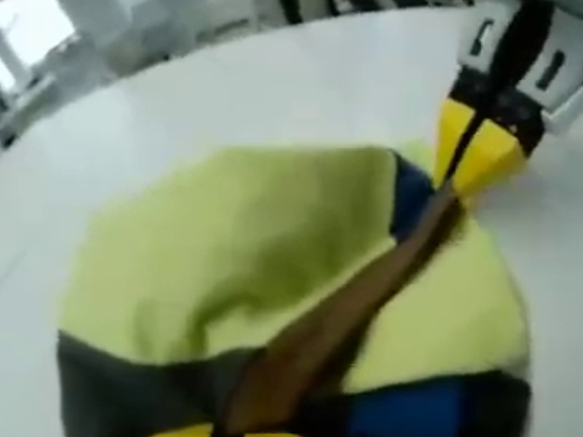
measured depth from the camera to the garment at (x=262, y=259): 0.12 meters
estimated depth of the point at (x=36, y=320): 0.22 meters
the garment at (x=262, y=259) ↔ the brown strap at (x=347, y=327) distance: 0.04 meters
